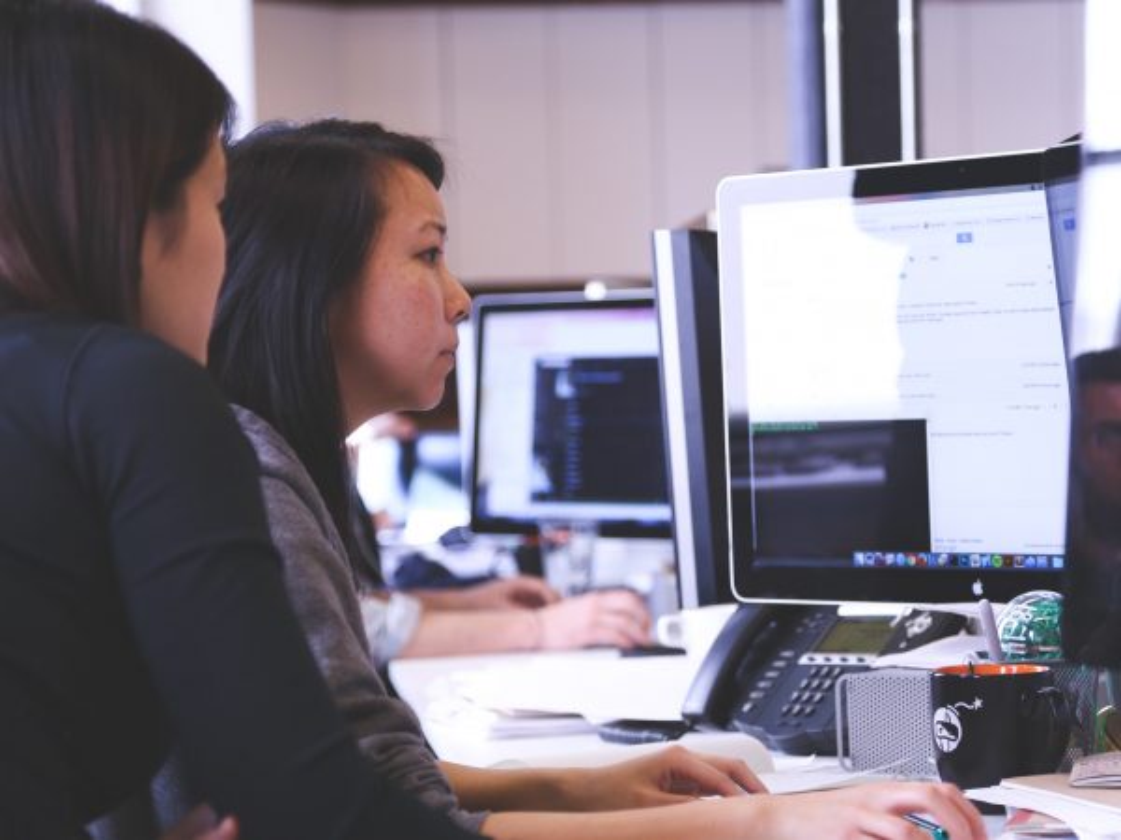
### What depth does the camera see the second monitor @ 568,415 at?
3.63 metres

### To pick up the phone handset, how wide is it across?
0.04 metres

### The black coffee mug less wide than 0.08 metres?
no

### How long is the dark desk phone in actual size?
0.28 metres

